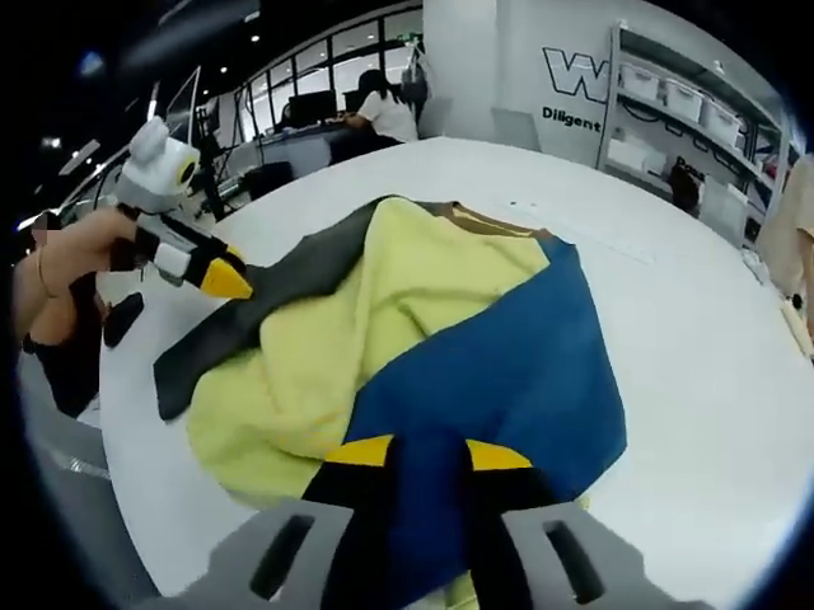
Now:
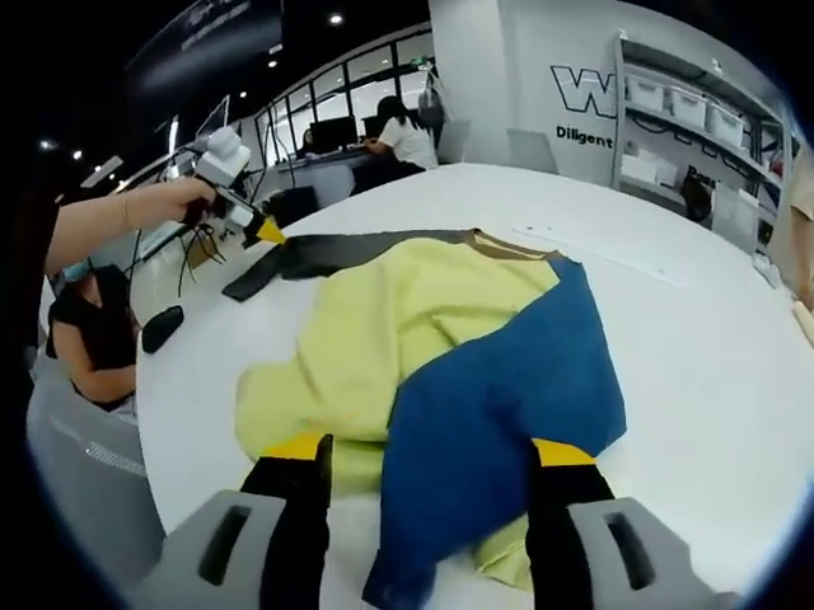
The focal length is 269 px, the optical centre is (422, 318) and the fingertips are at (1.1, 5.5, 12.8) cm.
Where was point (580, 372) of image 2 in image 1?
[572, 367]
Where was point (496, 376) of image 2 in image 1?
[474, 372]
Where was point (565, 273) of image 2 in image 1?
[555, 255]
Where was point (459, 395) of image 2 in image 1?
[431, 398]
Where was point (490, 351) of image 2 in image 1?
[467, 342]
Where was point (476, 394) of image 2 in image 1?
[450, 395]
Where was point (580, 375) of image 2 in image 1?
[572, 370]
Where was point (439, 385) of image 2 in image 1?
[407, 386]
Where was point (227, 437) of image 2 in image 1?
[181, 444]
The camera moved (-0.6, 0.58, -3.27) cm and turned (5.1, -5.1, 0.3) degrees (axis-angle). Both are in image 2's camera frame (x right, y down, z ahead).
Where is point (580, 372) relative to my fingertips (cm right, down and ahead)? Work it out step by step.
In image 1: (572, 367)
Lens distortion: too large to triangulate
Estimated depth ≈ 16.1 cm
Right of the camera ≈ 11.0 cm
Down from the camera ≈ 3.8 cm
Offset = (right, down, depth) − fingertips = (11.0, 3.8, 16.1) − (1.1, 5.5, 12.8) = (9.9, -1.7, 3.3) cm
If I closed now, would that point be between the fingertips? no
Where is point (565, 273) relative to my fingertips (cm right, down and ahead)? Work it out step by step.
In image 1: (555, 255)
Lens distortion: too large to triangulate
Estimated depth ≈ 27.1 cm
Right of the camera ≈ 16.2 cm
Down from the camera ≈ -5.1 cm
Offset = (right, down, depth) − fingertips = (16.2, -5.1, 27.1) − (1.1, 5.5, 12.8) = (15.1, -10.6, 14.3) cm
If I closed now, would that point be between the fingertips? no
